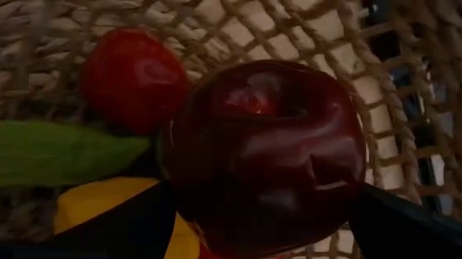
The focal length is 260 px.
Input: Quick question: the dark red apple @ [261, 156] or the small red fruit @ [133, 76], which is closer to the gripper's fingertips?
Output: The dark red apple
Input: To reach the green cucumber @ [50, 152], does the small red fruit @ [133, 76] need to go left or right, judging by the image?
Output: Left
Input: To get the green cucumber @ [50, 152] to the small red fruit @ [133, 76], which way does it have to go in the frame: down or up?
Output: Up
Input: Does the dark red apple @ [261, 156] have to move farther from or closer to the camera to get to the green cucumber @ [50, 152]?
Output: Farther
